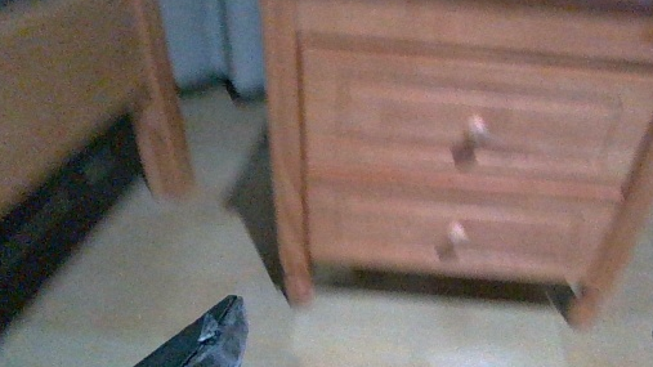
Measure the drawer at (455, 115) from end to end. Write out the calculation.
Real size ≈ 36.6 cm
Edge pixels: (305, 106), (646, 127)
Apparent size = sqrt((646 - 305)^2 + (127 - 106)^2) = 342 px
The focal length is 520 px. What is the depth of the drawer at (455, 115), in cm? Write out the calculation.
Depth = focal length * real size / apparent size = 520 * 36.6 / 342 = 55.6 cm
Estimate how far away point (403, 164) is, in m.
0.586
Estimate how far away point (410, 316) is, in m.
0.729
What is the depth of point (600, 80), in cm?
51.8
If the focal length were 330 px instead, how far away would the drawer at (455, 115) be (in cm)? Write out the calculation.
Depth = focal length * real size / apparent size = 330 * 36.6 / 342 = 35.3 cm
